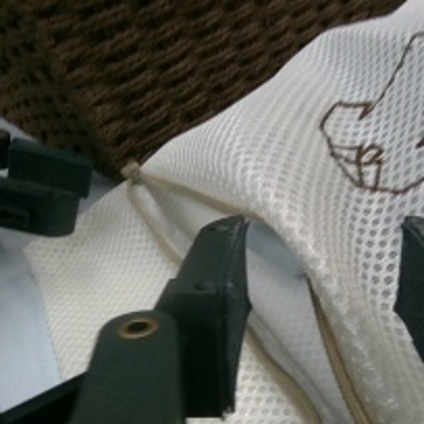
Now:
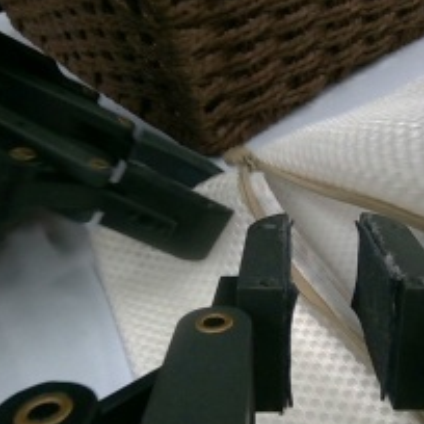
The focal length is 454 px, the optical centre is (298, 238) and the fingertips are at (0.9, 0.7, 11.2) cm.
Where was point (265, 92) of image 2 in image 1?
[153, 111]
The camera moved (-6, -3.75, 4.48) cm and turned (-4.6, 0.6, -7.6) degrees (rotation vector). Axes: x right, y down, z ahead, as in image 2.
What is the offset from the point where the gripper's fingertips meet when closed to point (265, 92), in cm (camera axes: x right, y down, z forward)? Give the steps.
Match in image 1: (153, 111)
Lens distortion: small
Corrected for the turn = (153, 111) rotated by (4.6, -0.6, 7.6) degrees = (165, 51)
Shift in x = 165 − 265 = -100 px
Pixels from centre = 165 − 298 = -133 px
Depth = (focal length × move right − pixels from centre × move ahead) / shift = (454 × (-6) − (-133) × 4.48) / (-100) = (-2724 − (-595.84)) / (-100) = -2128.16 / (-100) = 21.3 cm
Right of the camera = (x − centre x) × depth / focal length = (265 − 298) × 21.3 / 454 = -1.5 cm
Down from the camera = (y − centre y) × depth / focal length = (92 − 238) × 21.3 / 454 = -6.8 cm
From the fingertips = (right, down, depth) − fingertips = (-1.5, -6.8, 21.3) − (0.9, 0.7, 11.2) = (-2.4, -7.5, 10.1) cm
If I closed now, would that point be between the fingertips? no
